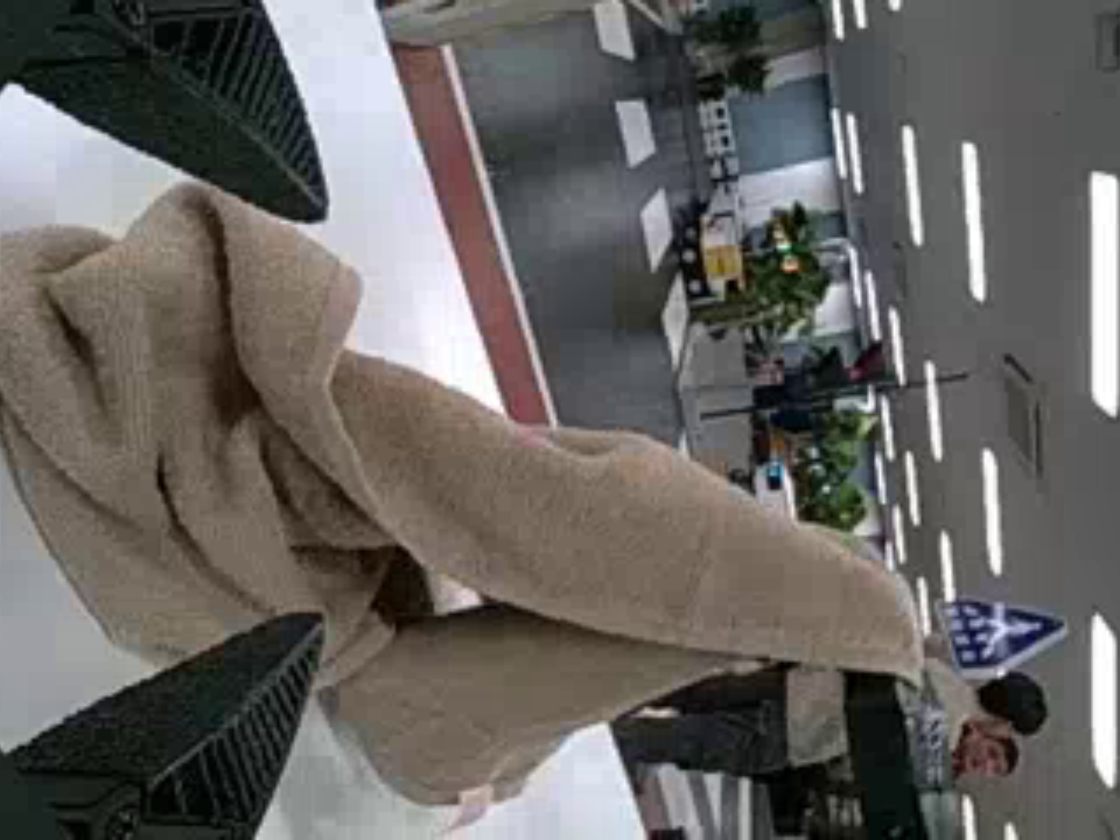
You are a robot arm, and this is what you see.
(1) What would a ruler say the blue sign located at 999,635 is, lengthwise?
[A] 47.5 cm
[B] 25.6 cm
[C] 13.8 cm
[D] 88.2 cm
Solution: A
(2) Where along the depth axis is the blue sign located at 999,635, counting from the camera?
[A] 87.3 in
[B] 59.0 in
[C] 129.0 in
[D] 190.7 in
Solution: C
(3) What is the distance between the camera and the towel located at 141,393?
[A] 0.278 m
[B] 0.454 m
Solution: A
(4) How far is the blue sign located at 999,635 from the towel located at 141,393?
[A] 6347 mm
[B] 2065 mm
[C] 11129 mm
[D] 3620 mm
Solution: D
